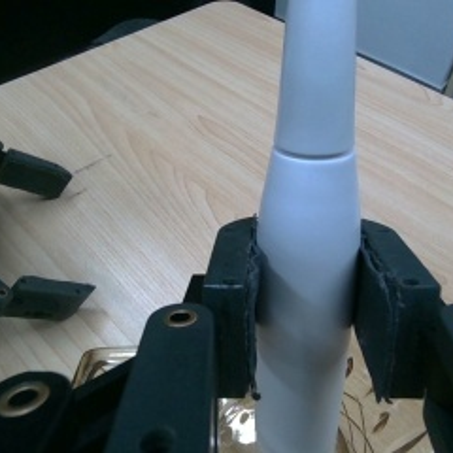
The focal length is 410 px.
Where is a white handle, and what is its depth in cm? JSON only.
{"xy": [308, 189], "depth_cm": 8.2}
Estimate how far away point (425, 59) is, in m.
1.314
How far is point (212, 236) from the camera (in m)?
0.265
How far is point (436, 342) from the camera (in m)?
0.069
